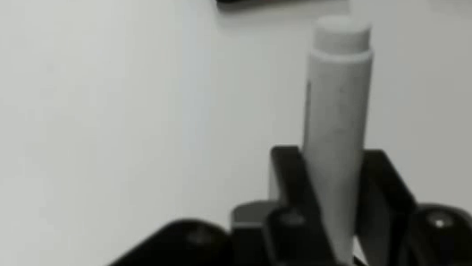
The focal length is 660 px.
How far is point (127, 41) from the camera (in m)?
0.395
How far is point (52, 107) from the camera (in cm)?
36.8
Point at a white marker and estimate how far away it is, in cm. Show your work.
Location: (340, 61)
Endpoints: (304, 135), (363, 141)
Span in pixels = √((363 − 304)² + (141 − 135)²) = 59 px
Real span ≈ 1.4 cm
Depth = focal length × real span / span in pixels = 660 × 1.4 / 59 = 15.7 cm
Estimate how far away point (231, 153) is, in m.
0.368
